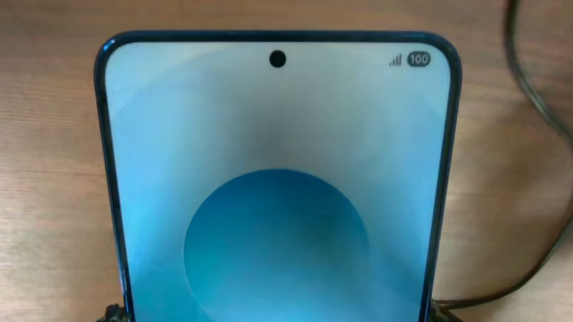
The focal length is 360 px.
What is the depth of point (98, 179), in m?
0.218
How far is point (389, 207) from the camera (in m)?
0.081
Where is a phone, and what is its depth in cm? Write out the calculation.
Location: (276, 131)
Endpoints: (113, 214), (442, 214)
Size in the image = 442 − 113 = 329 px
Physical size ≈ 7.5 cm
Distance = focal length × physical size ÷ size in the image = 360 × 7.5 ÷ 329 = 8.2 cm
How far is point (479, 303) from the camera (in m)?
0.338
